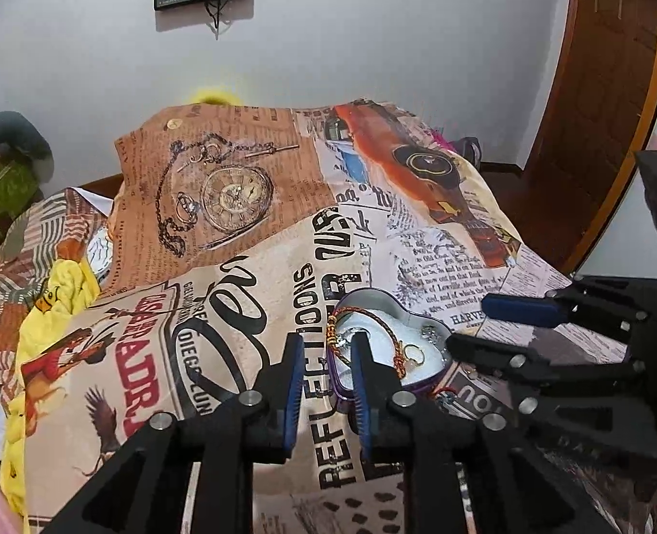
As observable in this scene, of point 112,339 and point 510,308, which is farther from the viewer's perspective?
point 112,339

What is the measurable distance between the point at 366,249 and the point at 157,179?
0.391 metres

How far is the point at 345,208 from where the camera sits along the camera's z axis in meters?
0.390

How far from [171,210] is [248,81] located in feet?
3.181

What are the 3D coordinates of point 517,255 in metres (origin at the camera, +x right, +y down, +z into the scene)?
(0.248, -0.015, 0.332)

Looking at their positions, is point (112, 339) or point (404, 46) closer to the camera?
point (112, 339)

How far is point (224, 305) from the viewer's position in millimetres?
264

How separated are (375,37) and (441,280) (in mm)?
1321

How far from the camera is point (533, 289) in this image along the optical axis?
288mm

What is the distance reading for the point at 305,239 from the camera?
1.063ft

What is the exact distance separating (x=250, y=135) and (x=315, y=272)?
1.218 feet

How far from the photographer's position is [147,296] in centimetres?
34.8

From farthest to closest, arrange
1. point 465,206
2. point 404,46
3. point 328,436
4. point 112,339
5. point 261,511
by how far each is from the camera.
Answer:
point 404,46 > point 465,206 > point 112,339 > point 328,436 > point 261,511

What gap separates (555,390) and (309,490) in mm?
153

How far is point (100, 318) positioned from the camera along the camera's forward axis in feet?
0.917

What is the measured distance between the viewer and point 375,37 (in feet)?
3.460

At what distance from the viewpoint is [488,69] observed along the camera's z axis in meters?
1.248

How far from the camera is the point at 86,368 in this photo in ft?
0.609

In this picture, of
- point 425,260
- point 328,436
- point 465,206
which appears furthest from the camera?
point 465,206

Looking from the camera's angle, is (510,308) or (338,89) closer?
(510,308)

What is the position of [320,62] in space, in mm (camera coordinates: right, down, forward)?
(-35, -918, 1104)

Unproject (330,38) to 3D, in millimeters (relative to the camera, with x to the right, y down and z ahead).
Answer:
(10, -1008, 1023)

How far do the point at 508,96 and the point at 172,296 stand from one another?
206.5cm
